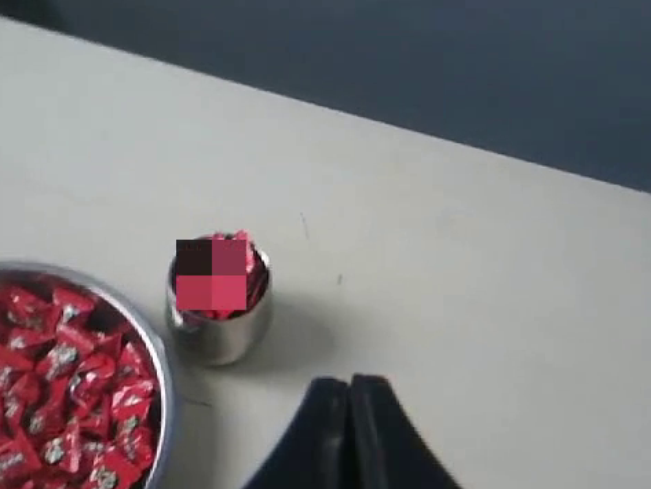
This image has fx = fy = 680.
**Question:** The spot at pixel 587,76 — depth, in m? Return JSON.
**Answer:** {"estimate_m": 0.853}

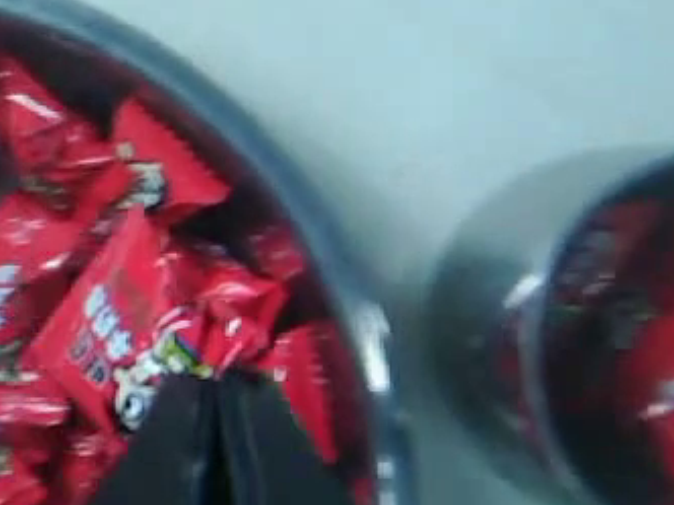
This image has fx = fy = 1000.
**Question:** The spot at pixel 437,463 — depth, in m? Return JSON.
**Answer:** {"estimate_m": 0.246}

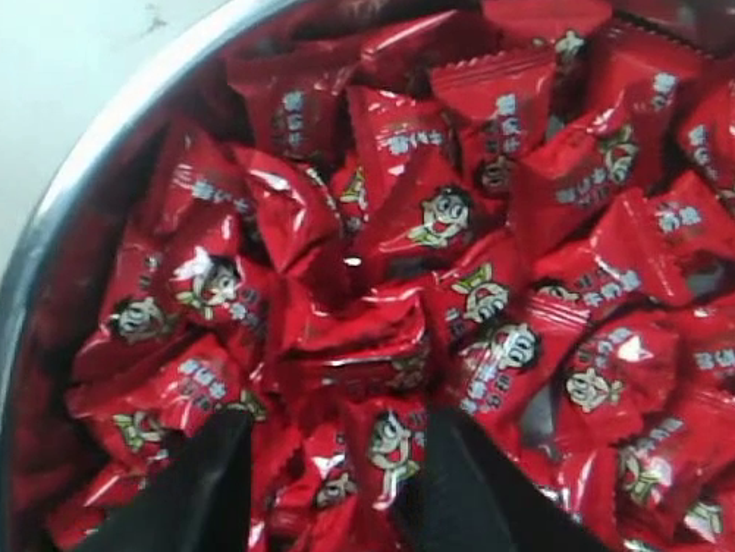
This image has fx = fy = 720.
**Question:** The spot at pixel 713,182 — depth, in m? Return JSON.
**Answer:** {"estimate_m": 0.179}

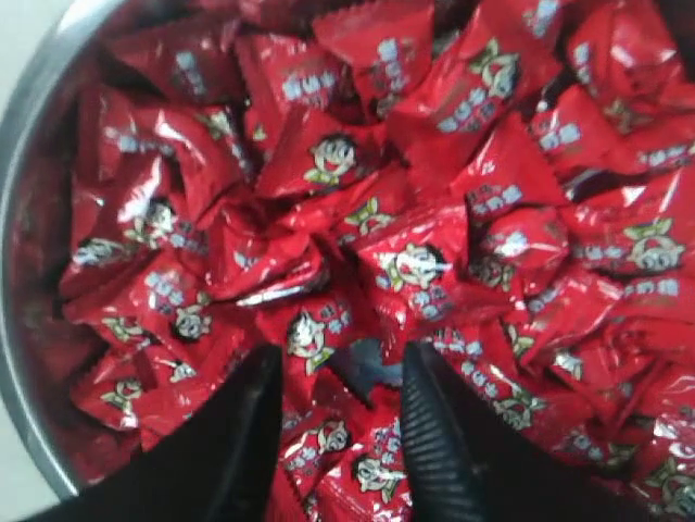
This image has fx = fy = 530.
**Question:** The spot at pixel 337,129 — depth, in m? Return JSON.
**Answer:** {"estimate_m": 0.136}

